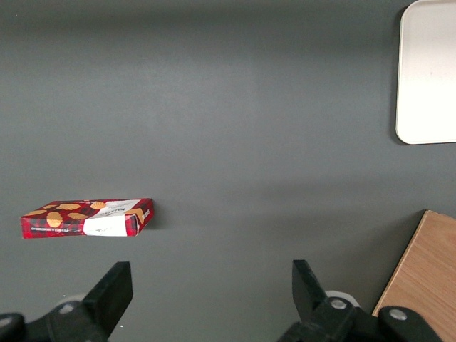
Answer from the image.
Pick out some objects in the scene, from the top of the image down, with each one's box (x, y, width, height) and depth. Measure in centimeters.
white tray: [396, 0, 60, 144]; 53.8 cm
red cookie box: [21, 198, 133, 41]; 47.7 cm

